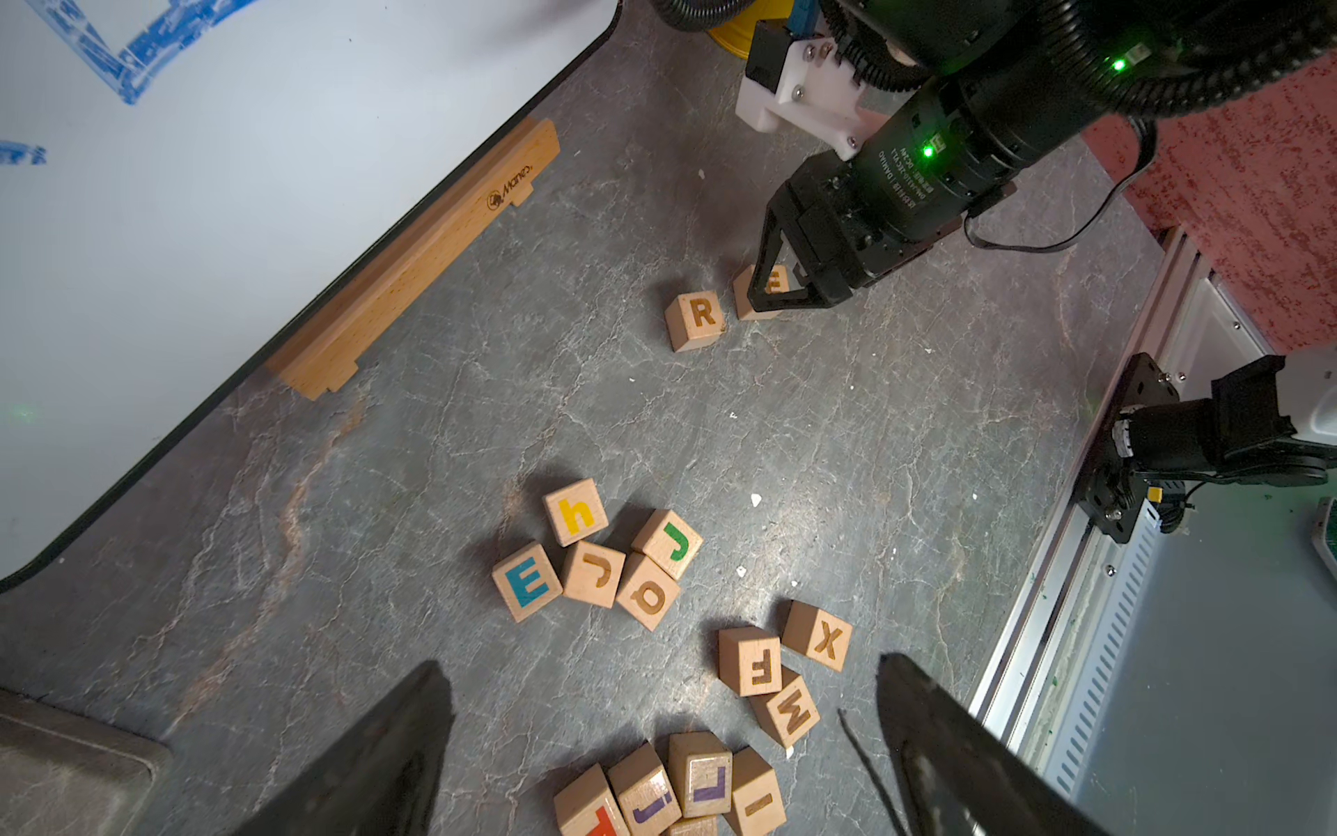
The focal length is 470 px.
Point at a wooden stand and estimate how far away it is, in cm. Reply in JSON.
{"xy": [313, 361], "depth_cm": 21.6}
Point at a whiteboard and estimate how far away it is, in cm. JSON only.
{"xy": [225, 141], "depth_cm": 17.0}
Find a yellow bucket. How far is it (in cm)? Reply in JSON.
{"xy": [731, 36], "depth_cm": 39.0}
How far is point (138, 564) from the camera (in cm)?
22.9
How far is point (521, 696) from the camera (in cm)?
27.3
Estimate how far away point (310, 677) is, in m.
0.243
